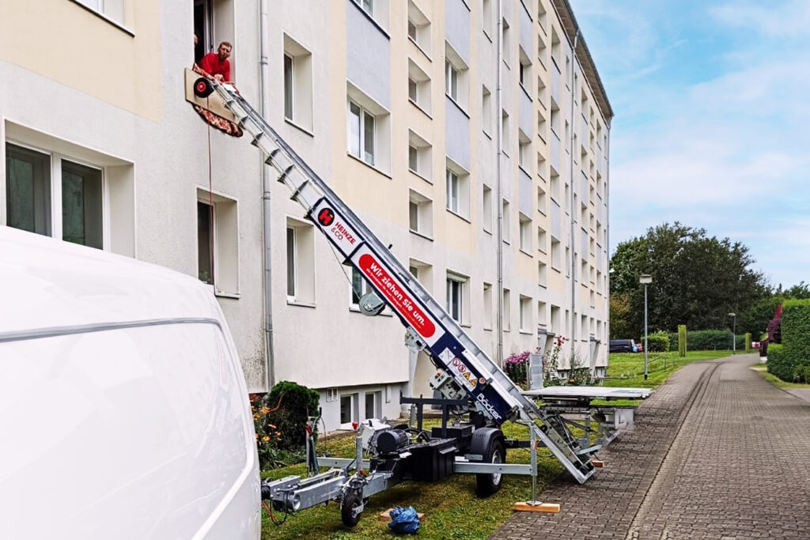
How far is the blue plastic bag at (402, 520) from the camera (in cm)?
724.2
